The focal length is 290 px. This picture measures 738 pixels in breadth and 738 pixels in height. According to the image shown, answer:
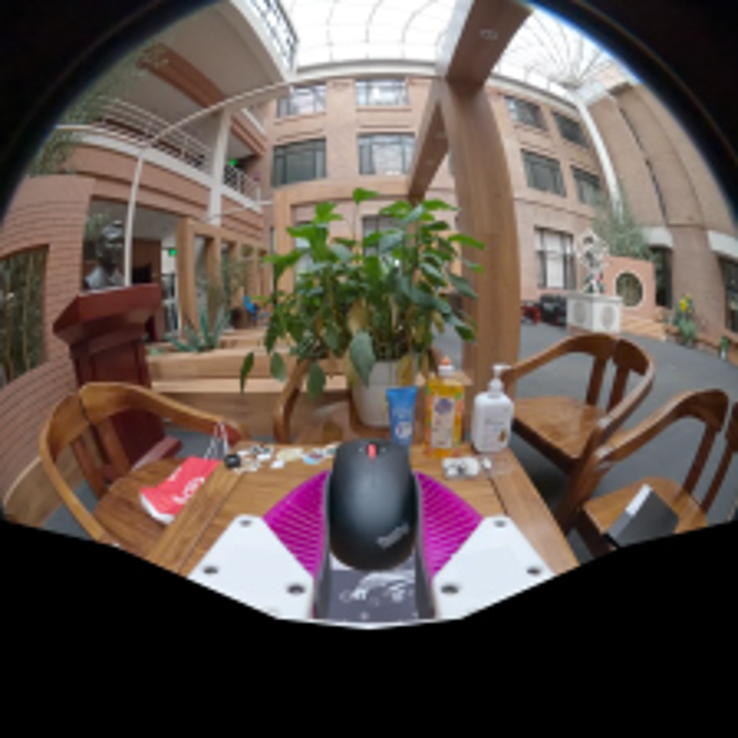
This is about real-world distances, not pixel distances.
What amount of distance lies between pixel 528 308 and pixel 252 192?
8.00 meters

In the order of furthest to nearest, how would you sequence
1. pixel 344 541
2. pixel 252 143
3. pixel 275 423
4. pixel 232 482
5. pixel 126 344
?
pixel 252 143 → pixel 126 344 → pixel 275 423 → pixel 232 482 → pixel 344 541

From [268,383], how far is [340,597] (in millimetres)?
1679

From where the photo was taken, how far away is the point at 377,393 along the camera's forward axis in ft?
3.42

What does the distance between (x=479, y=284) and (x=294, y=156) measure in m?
7.55

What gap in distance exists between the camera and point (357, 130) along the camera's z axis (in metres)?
5.62

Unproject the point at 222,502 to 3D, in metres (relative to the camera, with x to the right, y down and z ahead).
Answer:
(-0.288, 0.263, 0.466)

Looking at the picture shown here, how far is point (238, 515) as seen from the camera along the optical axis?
1.434ft

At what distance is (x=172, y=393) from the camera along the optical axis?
5.754ft

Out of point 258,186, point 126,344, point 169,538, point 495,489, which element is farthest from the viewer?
point 258,186

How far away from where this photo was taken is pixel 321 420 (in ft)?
4.18

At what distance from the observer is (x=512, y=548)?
0.08 m

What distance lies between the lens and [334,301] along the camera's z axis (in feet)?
3.26

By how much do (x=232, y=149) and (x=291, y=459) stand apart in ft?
28.63

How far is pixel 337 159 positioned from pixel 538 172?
565.5 cm

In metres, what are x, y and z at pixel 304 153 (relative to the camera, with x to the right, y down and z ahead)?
(-1.763, -5.857, 6.069)

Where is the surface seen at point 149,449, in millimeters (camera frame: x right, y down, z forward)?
(-1405, 522, 1379)

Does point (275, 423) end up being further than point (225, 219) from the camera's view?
No

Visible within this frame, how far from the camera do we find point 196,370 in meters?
2.27

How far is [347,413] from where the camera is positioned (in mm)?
1316

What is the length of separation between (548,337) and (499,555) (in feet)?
18.11

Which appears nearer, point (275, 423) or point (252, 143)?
point (275, 423)

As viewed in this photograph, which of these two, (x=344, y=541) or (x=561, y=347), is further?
(x=561, y=347)
